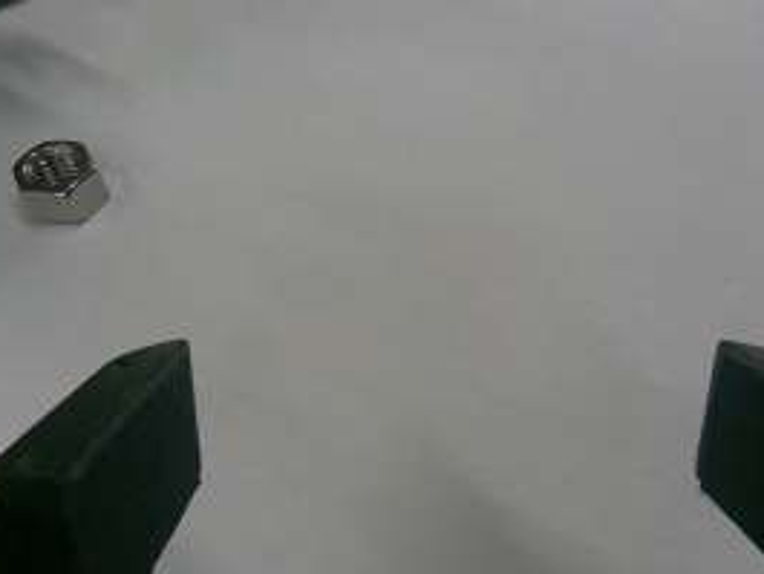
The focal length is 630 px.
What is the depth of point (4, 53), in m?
0.211
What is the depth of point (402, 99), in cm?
20.4
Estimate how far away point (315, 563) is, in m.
0.131
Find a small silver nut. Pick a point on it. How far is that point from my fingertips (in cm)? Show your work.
Where the fingertips would meet: at (437, 382), depth ≈ 11.2 cm
Small silver nut: at (59, 183), depth ≈ 16.7 cm
Ahead = object depth - fingertip depth = 16.7 - 11.2 = 5.5 cm
Right of the fingertips ≈ -9.7 cm
Down from the fingertips ≈ -5.0 cm
Total distance = √(ahead² + right² + down²) = √(5.5² + (-9.7)² + (-5.0)²) = 12.2 cm
